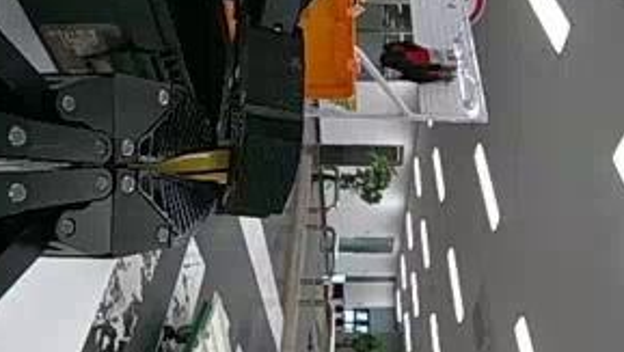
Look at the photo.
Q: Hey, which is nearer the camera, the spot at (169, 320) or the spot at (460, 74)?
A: the spot at (460, 74)
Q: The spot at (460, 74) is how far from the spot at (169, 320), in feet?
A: 7.4 feet
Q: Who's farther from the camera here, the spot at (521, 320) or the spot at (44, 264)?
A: the spot at (521, 320)
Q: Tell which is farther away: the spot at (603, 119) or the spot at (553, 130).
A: the spot at (553, 130)
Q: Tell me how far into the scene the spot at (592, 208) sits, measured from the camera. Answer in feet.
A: 10.3 feet
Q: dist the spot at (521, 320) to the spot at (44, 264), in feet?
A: 15.6 feet
